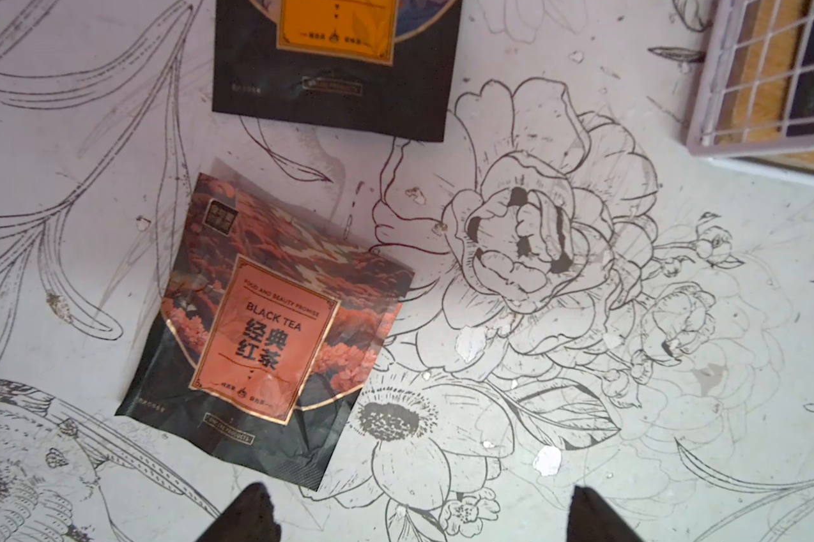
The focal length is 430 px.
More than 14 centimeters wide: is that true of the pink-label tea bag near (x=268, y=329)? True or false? false
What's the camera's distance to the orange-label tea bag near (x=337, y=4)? 13.6 centimeters
